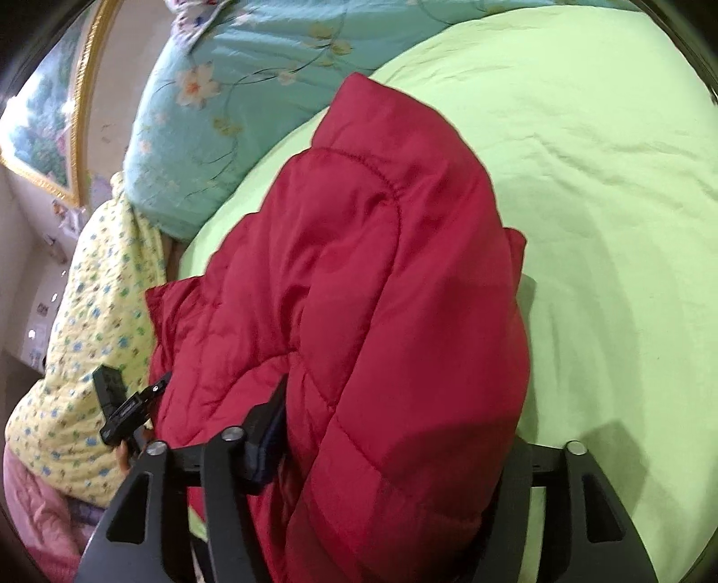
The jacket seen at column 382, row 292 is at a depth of seven centimetres.
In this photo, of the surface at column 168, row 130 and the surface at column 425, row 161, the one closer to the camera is the surface at column 425, row 161.
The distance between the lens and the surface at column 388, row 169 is eight centimetres.
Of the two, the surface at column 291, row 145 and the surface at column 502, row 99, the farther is the surface at column 291, row 145.
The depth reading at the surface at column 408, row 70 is twenty-six centimetres.
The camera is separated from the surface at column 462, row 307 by six centimetres.
